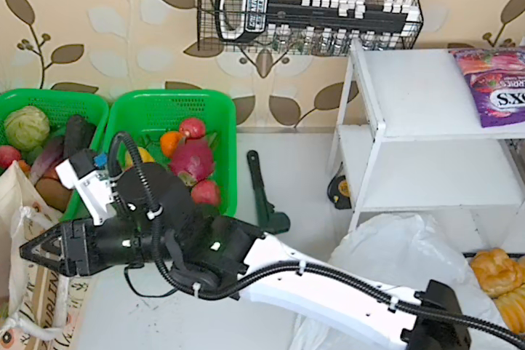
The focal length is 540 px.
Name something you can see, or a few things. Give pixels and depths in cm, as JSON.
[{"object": "black tool set", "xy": [245, 8], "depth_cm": 84.9}, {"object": "green cabbage", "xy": [27, 127], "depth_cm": 111.9}, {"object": "purple Fox's candy bag", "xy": [510, 85], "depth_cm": 78.8}, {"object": "black yellow tape measure", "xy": [337, 196], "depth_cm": 107.3}]
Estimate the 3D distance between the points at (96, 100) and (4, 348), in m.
0.621
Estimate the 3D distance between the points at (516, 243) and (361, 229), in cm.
34.1
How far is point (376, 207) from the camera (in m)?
0.892
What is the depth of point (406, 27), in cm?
85.2
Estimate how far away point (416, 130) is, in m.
0.764
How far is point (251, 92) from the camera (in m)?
1.185
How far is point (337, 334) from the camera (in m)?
0.531
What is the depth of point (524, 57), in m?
0.829
